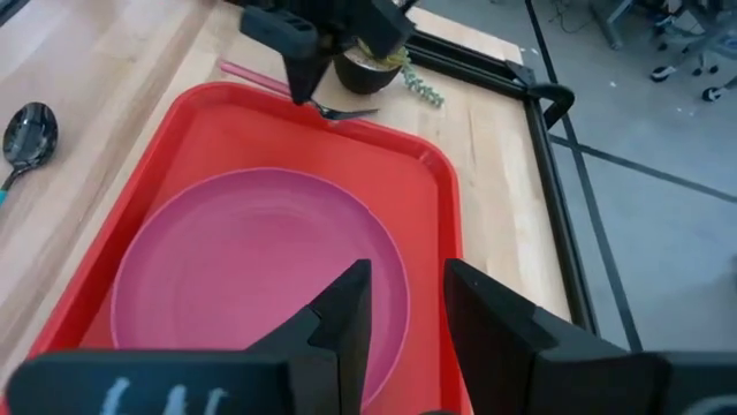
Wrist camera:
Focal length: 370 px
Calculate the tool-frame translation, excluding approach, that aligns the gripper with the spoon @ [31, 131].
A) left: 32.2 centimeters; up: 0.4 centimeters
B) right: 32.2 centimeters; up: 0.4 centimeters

A

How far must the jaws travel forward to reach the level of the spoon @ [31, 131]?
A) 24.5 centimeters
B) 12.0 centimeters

A

